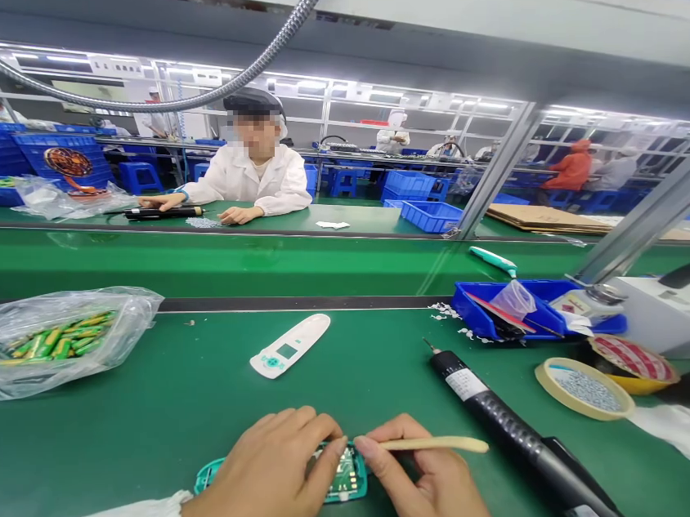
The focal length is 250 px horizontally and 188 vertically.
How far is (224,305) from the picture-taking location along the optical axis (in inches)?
15.37

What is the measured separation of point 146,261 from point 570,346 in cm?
107.7

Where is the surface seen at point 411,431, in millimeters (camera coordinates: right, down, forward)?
(50, 177, 206)

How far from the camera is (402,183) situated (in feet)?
9.874

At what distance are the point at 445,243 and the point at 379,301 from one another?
0.479m

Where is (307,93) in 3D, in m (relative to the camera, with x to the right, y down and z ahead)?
(-0.498, -2.895, 3.208)

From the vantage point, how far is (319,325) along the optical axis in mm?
372

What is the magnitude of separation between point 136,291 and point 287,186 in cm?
73.3

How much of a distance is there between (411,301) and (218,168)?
0.936 metres

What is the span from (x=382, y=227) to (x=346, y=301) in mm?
642

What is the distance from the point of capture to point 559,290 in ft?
1.645

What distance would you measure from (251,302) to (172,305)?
12.4 centimetres

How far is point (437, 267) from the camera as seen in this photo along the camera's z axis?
0.894 m

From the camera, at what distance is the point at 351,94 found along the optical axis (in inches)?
110.82

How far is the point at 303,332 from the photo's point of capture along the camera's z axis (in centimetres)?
35.8

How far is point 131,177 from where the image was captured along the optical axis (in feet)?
8.267

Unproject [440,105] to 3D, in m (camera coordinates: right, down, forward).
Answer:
(1.167, -2.530, 3.206)

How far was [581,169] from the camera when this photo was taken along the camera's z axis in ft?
12.806
